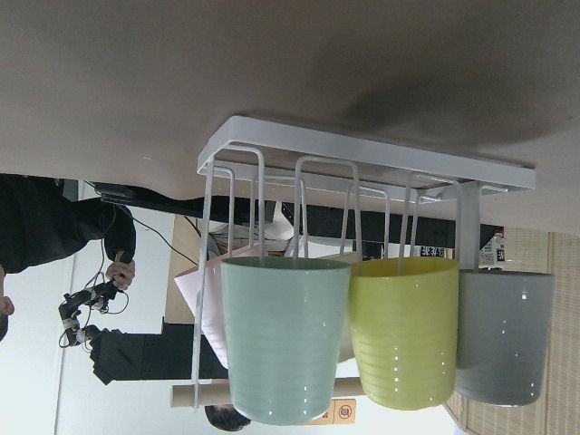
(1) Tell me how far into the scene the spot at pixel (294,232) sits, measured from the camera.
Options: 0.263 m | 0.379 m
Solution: 0.263 m
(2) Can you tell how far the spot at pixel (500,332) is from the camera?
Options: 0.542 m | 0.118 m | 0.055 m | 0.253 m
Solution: 0.253 m
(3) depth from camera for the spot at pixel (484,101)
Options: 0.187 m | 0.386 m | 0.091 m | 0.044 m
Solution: 0.187 m
